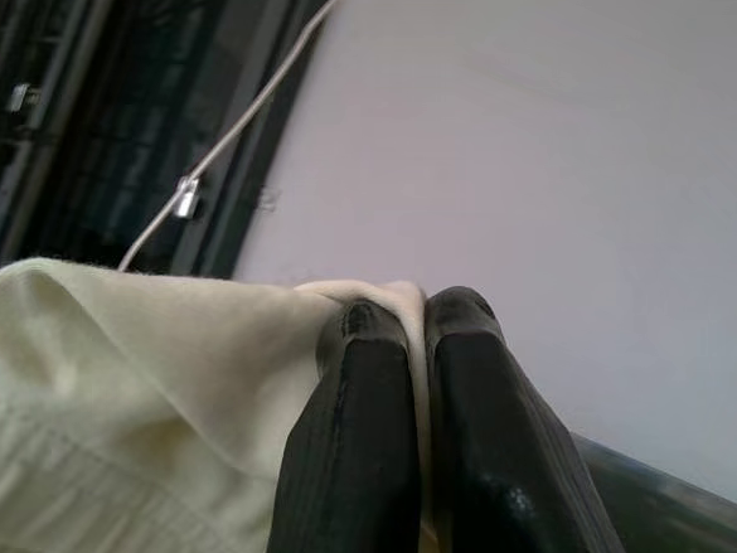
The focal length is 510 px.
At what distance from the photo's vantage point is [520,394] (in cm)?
6.4

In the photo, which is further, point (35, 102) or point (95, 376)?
point (35, 102)

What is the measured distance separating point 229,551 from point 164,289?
54 millimetres

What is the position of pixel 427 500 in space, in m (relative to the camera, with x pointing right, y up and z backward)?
(0.008, -0.031, -0.070)

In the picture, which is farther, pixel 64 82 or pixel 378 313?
pixel 64 82

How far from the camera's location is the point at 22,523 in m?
0.09

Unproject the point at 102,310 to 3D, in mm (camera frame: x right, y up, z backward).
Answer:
(-40, -5, -76)

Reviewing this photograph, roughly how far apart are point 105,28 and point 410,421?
119.8 centimetres

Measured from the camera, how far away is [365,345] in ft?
0.24

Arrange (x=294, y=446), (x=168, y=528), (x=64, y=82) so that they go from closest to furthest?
(x=294, y=446) < (x=168, y=528) < (x=64, y=82)

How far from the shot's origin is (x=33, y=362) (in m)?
0.08

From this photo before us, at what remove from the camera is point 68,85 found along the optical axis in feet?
3.29

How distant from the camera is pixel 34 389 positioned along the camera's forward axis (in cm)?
8.1

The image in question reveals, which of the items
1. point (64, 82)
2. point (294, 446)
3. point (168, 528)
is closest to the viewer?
point (294, 446)

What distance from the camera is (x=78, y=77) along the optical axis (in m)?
1.00

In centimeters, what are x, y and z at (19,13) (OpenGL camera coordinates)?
(-66.7, 50.3, -98.1)

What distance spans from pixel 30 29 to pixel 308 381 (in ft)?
4.00

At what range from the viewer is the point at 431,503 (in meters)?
0.07

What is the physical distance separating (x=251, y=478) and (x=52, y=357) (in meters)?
0.04

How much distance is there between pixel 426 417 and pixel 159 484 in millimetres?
52

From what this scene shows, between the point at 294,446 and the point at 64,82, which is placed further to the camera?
the point at 64,82

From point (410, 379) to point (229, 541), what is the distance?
0.186 ft

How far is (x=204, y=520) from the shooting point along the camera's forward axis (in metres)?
0.10
